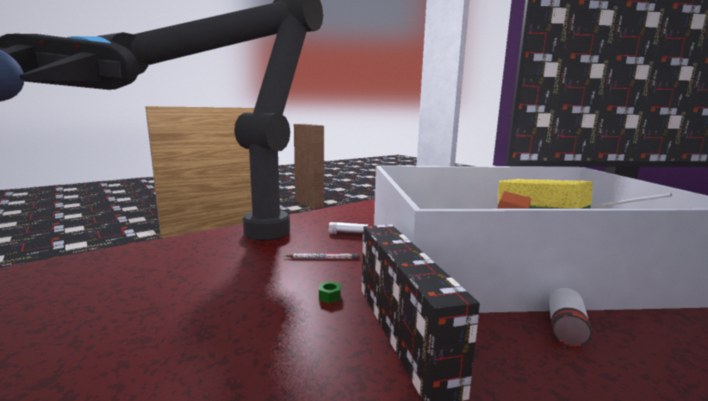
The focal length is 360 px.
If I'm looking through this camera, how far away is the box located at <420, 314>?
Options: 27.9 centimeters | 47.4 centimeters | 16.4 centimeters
27.9 centimeters
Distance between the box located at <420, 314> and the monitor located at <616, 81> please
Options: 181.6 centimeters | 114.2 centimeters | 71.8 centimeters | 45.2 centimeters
71.8 centimeters
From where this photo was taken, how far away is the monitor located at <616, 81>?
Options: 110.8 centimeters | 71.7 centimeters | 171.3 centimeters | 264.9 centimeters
71.7 centimeters
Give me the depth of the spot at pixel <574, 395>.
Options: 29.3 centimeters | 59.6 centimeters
29.3 centimeters
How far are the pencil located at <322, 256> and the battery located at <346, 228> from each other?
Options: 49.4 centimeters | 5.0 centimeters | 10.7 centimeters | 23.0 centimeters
10.7 centimeters
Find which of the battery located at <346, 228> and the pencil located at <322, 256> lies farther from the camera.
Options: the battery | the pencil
the battery
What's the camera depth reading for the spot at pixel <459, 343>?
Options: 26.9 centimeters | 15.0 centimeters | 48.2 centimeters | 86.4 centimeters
26.9 centimeters
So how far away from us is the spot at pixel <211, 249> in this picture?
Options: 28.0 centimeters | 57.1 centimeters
57.1 centimeters
